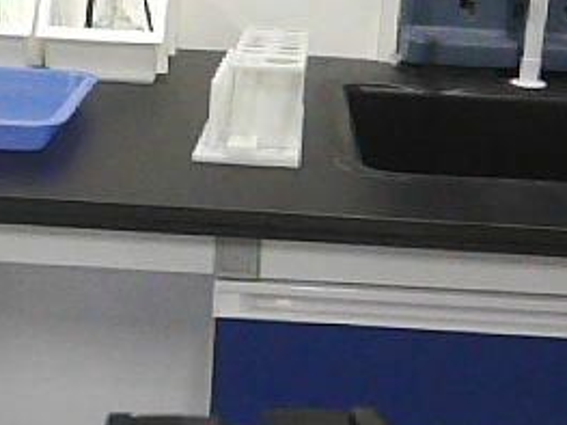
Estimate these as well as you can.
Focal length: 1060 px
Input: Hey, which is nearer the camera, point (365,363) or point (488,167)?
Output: point (365,363)
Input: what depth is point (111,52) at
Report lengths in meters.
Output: 1.29
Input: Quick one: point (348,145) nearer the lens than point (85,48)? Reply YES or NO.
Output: YES
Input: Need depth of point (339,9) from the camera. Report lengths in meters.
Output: 1.54
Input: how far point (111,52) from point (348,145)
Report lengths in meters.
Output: 0.37
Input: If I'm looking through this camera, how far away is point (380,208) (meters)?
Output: 0.89
